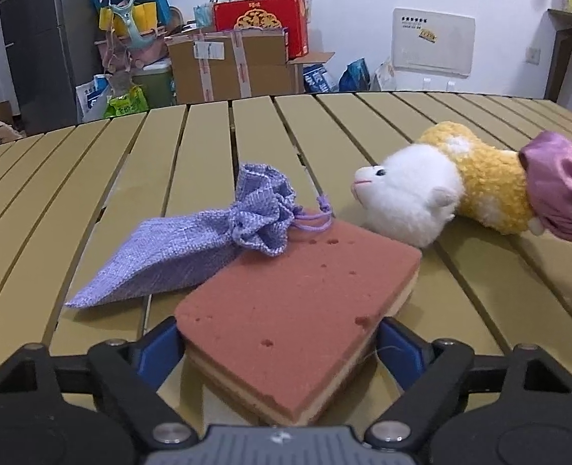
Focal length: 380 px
i need the depth for the slatted tan table at pixel <34, 208>
A: 0.297 m
B: 0.158 m
A
Report the point-to-point distance between pixel <200, 392> and the slatted tan table at pixel <34, 208>.
A: 0.264 m
B: 1.139 m
C: 0.549 m
D: 2.363 m
A
Determine the distance from pixel <348, 193> to the lavender drawstring pouch at pixel <195, 243>.
A: 0.147 m
B: 0.075 m
A
The lavender drawstring pouch at pixel <195, 243> is how far from the camera?
A: 0.270 m
B: 0.173 m
B
In terms of distance to the camera, which is greater: pixel <461, 236> or pixel <348, 193>?
A: pixel <461, 236>
B: pixel <348, 193>
B
how far away is pixel <41, 9> from the camera in this shot
A: 2.298 m
B: 1.425 m
C: 0.884 m
D: 3.705 m
B
Can you estimate how far pixel <461, 236> is from pixel <228, 315>?
A: 0.172 m
B: 0.086 m
A
Under 0.8 m from the camera, pixel <37, 46>?
A: No
B: Yes
A
